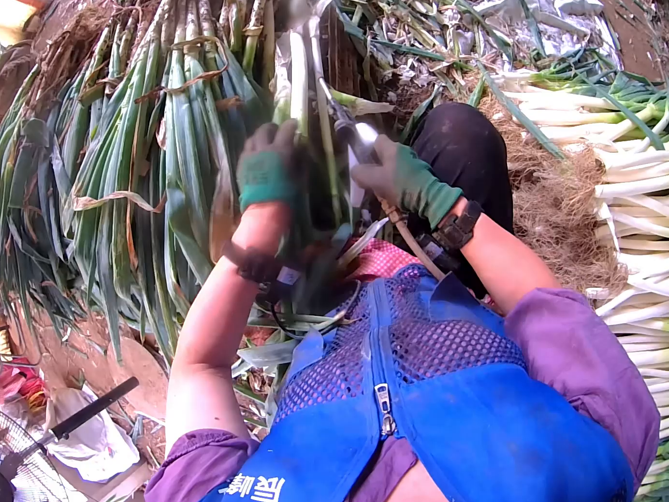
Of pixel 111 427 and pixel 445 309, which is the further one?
pixel 111 427

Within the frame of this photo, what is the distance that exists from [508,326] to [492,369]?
0.136 m

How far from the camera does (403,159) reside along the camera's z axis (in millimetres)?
355

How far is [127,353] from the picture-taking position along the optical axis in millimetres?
1016

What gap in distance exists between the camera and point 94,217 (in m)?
0.378

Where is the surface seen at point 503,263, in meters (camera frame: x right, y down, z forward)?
(0.204, 0.016, 0.318)

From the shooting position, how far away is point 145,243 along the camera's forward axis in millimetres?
414

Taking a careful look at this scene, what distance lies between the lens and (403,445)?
174 mm

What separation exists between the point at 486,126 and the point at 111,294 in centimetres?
65.6

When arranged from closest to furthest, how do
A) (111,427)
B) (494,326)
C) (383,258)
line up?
(494,326) < (383,258) < (111,427)

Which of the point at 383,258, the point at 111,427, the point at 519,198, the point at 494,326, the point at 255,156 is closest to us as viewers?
the point at 494,326

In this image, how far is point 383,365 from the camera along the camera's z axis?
0.231m

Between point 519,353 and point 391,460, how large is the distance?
0.157 meters

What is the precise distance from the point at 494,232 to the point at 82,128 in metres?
0.775

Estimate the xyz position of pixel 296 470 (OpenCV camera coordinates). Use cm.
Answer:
(-2.2, 14.7, 15.8)

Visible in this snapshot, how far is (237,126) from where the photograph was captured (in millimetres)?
473

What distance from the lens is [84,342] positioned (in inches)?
44.66

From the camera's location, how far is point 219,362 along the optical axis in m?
0.323

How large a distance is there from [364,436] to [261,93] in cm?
57.9

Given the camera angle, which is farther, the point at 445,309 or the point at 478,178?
the point at 478,178

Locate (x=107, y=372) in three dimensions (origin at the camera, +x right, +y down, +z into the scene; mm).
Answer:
(-1186, 666, 1139)

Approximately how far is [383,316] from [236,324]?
17.6cm

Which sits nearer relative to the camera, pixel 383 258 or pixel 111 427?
pixel 383 258
